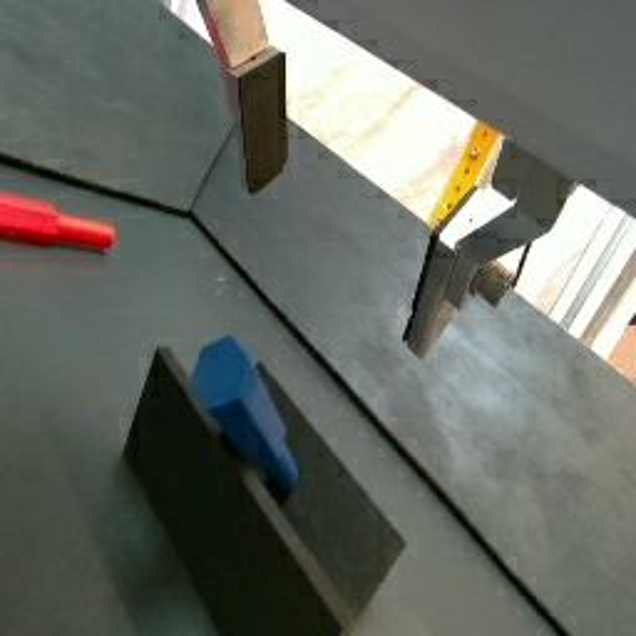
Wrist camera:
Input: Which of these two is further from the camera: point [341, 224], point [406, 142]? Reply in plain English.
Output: Probably point [406, 142].
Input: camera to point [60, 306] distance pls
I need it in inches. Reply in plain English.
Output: I'd estimate 9.7 in.
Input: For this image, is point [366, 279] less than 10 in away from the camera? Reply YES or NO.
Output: NO
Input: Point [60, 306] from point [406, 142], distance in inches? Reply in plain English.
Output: Around 18.6 in.
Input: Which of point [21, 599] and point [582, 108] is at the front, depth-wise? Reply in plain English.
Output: That's point [582, 108].
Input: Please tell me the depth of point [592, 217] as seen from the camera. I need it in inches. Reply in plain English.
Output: I'd say 19.1 in.
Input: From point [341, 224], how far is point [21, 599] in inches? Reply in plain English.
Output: I'd say 16.2 in.
